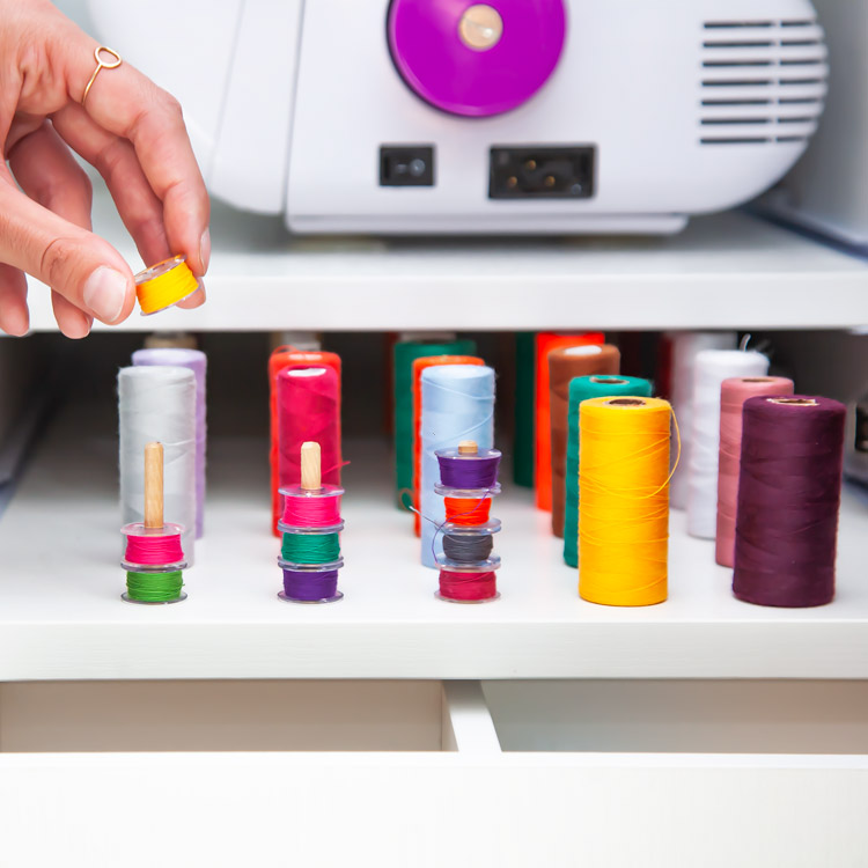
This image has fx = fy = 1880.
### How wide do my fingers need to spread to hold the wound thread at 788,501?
3.1 centimeters

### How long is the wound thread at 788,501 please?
6.6 centimeters

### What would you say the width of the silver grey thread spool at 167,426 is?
2.5 centimeters

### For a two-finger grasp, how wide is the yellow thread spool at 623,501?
2.8 centimeters

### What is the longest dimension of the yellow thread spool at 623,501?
6.5 centimeters

